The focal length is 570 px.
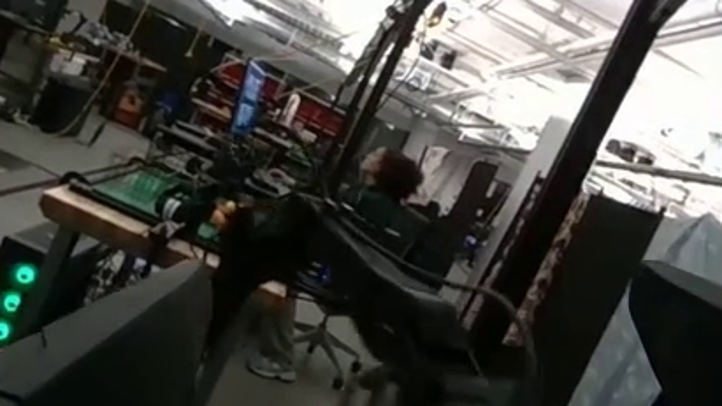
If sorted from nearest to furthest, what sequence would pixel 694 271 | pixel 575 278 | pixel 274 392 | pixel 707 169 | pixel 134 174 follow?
pixel 134 174 < pixel 694 271 < pixel 274 392 < pixel 575 278 < pixel 707 169

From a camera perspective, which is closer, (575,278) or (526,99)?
(575,278)

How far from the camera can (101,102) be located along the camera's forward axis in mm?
5486

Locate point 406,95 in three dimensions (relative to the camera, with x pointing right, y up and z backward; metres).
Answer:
(0.442, 1.031, -5.451)

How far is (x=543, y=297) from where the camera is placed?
4083 mm

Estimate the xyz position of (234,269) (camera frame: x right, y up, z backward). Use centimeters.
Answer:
(-13.9, -7.3, -63.3)

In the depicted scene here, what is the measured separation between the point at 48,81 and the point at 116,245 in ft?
14.16

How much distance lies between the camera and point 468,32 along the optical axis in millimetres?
5193

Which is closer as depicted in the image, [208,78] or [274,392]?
[274,392]

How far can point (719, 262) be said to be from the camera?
97.85 inches

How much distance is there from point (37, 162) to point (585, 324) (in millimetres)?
4300

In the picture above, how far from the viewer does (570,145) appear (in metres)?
0.69

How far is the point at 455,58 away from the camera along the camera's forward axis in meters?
5.33

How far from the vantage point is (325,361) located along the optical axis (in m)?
3.66

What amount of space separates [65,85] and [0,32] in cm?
65.3

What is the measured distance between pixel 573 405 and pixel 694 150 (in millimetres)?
2445

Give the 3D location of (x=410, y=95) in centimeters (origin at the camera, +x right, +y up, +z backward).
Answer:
(47.5, 103.0, -544.3)

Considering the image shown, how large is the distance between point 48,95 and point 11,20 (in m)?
0.70

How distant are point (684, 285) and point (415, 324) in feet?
1.10

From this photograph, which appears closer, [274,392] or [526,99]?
[274,392]

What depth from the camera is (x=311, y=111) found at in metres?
5.41

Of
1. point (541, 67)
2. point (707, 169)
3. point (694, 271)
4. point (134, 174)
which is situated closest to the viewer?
point (134, 174)

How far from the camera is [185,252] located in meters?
1.75
